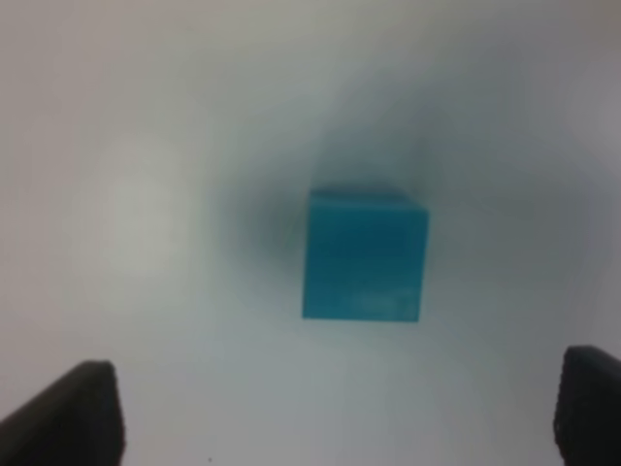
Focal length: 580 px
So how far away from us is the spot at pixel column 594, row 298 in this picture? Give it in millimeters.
Approx. 204 mm.
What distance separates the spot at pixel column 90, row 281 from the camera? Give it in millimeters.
Approx. 198 mm.
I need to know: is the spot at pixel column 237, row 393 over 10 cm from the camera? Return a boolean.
True
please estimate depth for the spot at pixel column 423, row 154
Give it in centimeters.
Approx. 19.5 cm.
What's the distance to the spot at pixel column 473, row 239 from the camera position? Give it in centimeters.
Approx. 20.0 cm.
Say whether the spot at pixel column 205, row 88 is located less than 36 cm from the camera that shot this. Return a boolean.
True
